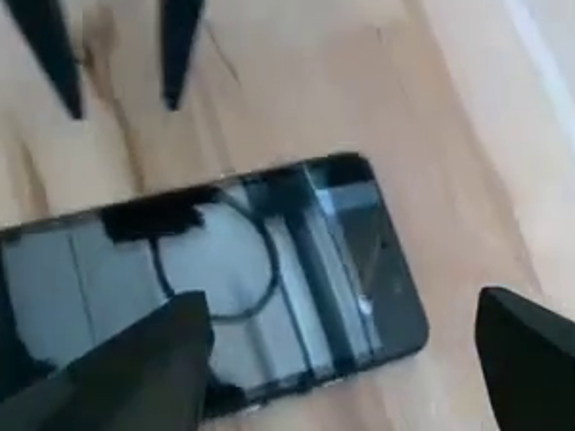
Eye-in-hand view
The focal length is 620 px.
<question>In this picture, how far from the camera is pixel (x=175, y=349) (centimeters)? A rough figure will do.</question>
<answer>8 centimeters</answer>
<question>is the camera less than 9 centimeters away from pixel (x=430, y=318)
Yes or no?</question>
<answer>No</answer>
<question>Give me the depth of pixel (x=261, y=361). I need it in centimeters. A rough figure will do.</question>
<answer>19 centimeters</answer>
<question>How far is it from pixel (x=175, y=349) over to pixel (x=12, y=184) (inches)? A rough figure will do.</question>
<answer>6 inches</answer>
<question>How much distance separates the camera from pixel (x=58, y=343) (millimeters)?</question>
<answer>183 millimeters</answer>
